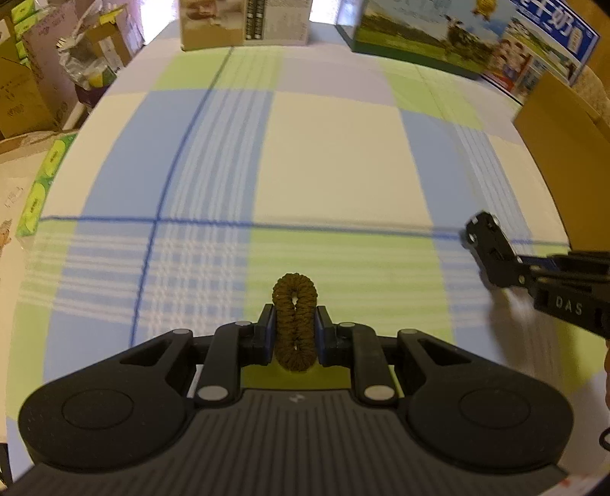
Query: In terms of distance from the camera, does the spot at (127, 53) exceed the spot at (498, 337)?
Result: yes
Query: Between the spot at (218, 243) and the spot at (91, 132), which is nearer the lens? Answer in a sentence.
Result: Between the spot at (91, 132) and the spot at (218, 243), the lens is nearest to the spot at (218, 243).
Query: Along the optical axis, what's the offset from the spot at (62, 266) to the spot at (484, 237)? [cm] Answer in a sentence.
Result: The offset in depth of the spot at (484, 237) relative to the spot at (62, 266) is 3.3 centimeters.
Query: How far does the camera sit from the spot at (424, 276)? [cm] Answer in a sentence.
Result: In camera coordinates, the spot at (424, 276) has a depth of 20.1 centimeters.
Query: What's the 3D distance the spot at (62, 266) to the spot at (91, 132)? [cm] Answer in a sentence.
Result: The distance of the spot at (62, 266) from the spot at (91, 132) is about 15.6 centimeters.
